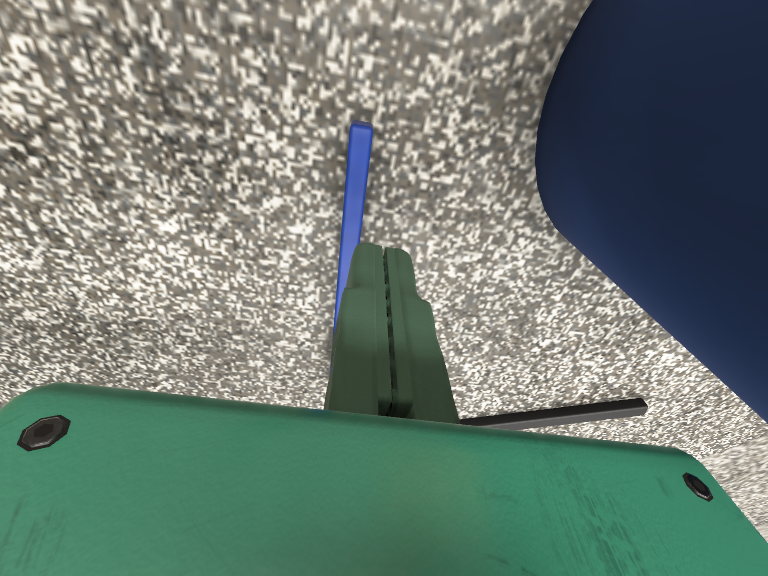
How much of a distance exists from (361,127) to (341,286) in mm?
82

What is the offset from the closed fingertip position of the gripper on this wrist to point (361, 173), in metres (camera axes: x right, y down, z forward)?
(-0.007, -0.032, -0.004)

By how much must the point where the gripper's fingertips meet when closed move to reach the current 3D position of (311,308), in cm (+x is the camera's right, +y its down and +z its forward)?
(-4.4, 3.2, 5.8)

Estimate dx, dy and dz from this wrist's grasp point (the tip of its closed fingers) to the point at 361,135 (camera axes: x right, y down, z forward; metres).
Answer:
(-0.006, -0.045, -0.013)

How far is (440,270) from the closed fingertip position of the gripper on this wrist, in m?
0.06

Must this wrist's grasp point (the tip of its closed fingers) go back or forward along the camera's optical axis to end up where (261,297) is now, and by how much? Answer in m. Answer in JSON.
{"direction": "forward", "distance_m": 0.052}

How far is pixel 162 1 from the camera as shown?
116 mm

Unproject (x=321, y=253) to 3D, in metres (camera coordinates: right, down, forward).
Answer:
(-0.036, -0.020, 0.180)

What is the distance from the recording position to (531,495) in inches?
1.74

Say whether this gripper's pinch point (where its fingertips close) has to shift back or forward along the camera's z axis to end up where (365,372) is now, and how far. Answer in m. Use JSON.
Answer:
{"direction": "back", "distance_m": 0.075}

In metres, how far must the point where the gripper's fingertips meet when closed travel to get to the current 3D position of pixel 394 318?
0.06

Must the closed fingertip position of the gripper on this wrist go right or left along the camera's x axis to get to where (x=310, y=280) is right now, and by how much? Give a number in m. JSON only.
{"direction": "left", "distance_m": 0.041}

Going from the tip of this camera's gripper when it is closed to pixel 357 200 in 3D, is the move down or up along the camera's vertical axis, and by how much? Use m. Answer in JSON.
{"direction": "up", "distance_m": 0.022}

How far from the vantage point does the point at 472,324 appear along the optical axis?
0.22 metres

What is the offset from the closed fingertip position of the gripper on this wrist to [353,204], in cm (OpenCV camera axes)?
(-1.1, -2.1, 0.4)

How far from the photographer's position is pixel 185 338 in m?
0.21

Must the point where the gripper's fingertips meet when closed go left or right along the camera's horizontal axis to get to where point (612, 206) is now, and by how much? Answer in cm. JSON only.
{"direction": "right", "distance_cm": 7.8}

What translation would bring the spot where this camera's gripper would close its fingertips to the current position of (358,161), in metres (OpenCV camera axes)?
(-0.008, -0.037, -0.007)
